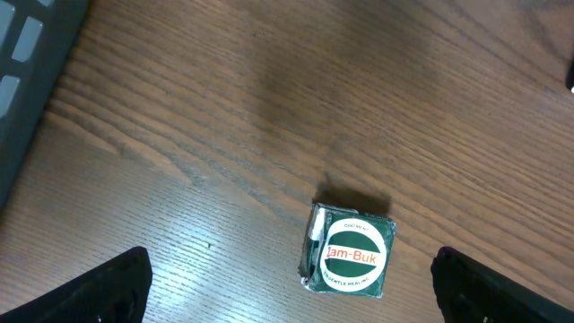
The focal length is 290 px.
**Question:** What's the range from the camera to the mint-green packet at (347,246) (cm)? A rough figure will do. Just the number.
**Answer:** 22

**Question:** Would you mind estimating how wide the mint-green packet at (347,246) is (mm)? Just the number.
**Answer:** 65

